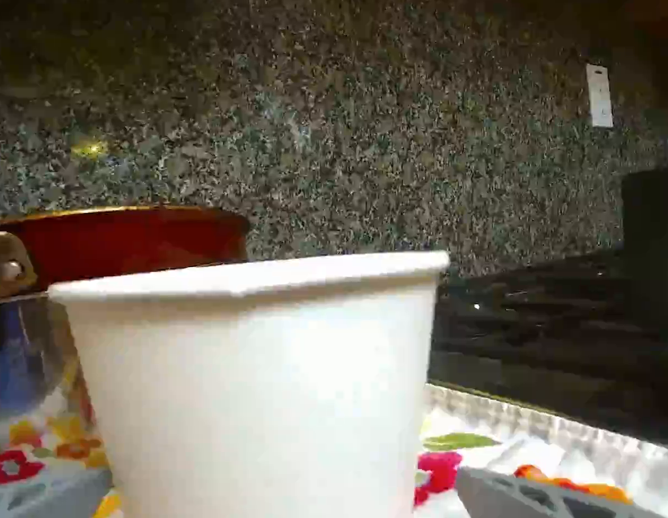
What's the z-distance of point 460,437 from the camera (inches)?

10.7 in

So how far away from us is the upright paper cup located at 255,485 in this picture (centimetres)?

7.7 cm

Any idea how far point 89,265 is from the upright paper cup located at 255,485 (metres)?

0.179 m

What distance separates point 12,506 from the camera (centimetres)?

7.6 cm

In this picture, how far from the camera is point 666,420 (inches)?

9.8 in

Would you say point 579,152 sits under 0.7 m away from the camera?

no

